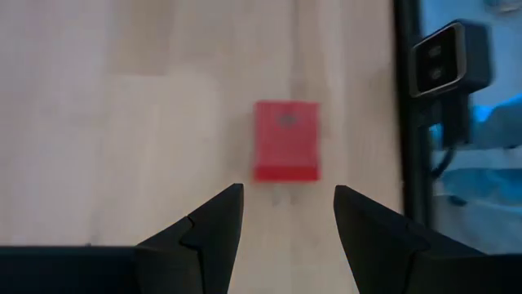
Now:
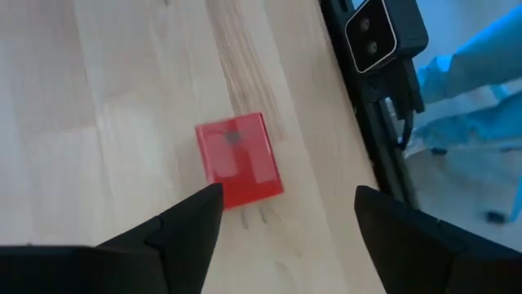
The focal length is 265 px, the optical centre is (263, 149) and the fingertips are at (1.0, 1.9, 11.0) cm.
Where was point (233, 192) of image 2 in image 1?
[274, 167]
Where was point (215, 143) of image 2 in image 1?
[270, 122]
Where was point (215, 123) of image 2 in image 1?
[274, 105]
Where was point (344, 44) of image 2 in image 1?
[408, 65]
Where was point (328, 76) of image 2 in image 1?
[383, 91]
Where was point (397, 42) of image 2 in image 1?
[464, 72]
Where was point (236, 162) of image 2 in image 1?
[283, 143]
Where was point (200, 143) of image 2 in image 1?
[256, 118]
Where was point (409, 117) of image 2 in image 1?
[454, 147]
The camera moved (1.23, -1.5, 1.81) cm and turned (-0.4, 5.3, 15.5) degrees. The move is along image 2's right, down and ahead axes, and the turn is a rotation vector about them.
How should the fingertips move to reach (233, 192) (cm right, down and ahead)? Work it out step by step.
Match in image 1: (274, 167)
Lens distortion: small
Without the rotation = (274, 167) rotated by (0.4, -5.3, -15.5) degrees = (254, 165)
Parallax in y = 165 - 192 = -27 px
Pixels from centre = 165 - 149 = 16 px
Depth = (focal length * move down - pixels from centre * move ahead) / parallax = (265 * (-1.5) - 16 * 1.81) / (-27) = (-397.5 - 28.96) / (-27) = -426.46 / (-27) = 15.8 cm
Right of the camera = (x - centre x) * depth / focal length = (233 - 263) * 15.8 / 265 = -1.8 cm
Down from the camera = (y - centre y) * depth / focal length = (192 - 149) * 15.8 / 265 = 2.6 cm
From the fingertips = (right, down, depth) - fingertips = (-1.8, 2.6, 15.8) - (1.0, 1.9, 11.0) = (-2.8, 0.7, 4.8) cm
Between the fingers? no
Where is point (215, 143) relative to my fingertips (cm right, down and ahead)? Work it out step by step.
Match in image 1: (270, 122)
Lens distortion: small
Without the rotation = (270, 122) rotated by (0.4, -5.3, -15.5) degrees = (238, 122)
Parallax in x = 238 - 215 = 23 px
Pixels from centre = 238 - 263 = -25 px
Depth = (focal length * move right - pixels from centre * move ahead) / parallax = (265 * 1.23 - (-25) * 1.81) / 23 = (325.95 - (-45.25)) / 23 = 371.2 / 23 = 16.1 cm
Right of the camera = (x - centre x) * depth / focal length = (215 - 263) * 16.1 / 265 = -2.9 cm
Down from the camera = (y - centre y) * depth / focal length = (143 - 149) * 16.1 / 265 = -0.4 cm
From the fingertips = (right, down, depth) - fingertips = (-2.9, -0.4, 16.1) - (1.0, 1.9, 11.0) = (-3.9, -2.3, 5.1) cm
Between the fingers? no
